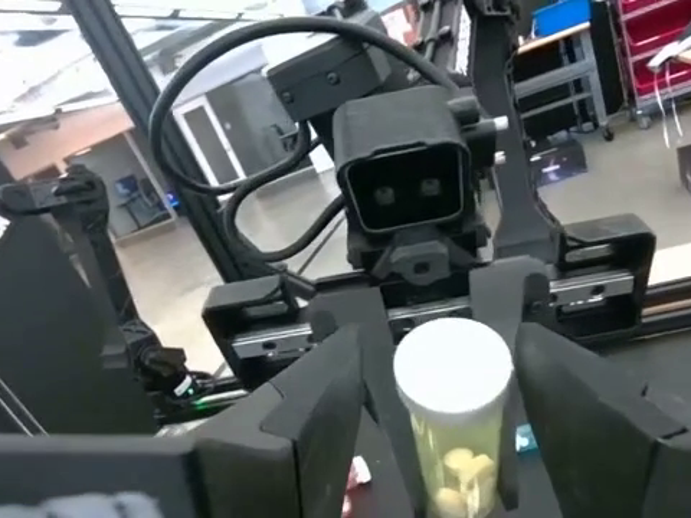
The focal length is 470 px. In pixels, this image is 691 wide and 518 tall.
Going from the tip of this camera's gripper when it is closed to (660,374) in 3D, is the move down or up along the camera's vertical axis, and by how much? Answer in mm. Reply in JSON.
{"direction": "down", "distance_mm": 98}

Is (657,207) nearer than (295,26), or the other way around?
(295,26)

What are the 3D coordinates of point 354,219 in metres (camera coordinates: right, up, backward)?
(0.004, 0.016, -0.193)

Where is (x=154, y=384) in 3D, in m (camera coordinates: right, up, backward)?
(-0.293, -0.196, -0.753)

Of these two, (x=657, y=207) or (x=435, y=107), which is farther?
(x=657, y=207)

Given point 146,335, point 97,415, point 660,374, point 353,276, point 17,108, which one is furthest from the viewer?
point 17,108

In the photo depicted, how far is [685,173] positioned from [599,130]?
1.676 metres

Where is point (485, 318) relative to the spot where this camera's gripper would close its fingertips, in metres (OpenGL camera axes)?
(0.029, -0.002, -0.055)

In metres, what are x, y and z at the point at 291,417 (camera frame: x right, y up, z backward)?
(-0.007, -0.021, -0.063)

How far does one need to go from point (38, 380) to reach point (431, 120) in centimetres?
229.6

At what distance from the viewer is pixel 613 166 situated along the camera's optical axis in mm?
3173

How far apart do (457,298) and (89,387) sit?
94.70 inches

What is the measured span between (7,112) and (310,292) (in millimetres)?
4825

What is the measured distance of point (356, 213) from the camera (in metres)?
0.188

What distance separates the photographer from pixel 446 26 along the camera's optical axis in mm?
385

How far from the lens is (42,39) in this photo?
4267 mm

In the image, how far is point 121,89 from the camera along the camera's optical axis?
1.763 feet

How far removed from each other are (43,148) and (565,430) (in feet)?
16.769

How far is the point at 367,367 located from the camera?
16.3 cm

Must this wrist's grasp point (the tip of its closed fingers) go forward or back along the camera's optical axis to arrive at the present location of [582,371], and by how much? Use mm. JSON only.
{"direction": "back", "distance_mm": 33}

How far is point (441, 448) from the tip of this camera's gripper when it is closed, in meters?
0.026

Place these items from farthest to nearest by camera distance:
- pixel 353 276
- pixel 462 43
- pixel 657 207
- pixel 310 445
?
pixel 657 207, pixel 462 43, pixel 353 276, pixel 310 445

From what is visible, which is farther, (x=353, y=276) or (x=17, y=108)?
(x=17, y=108)

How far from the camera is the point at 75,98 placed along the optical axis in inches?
174.01

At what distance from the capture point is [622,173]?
2991 mm

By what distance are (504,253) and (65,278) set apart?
7.431 ft

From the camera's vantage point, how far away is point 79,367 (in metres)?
2.186
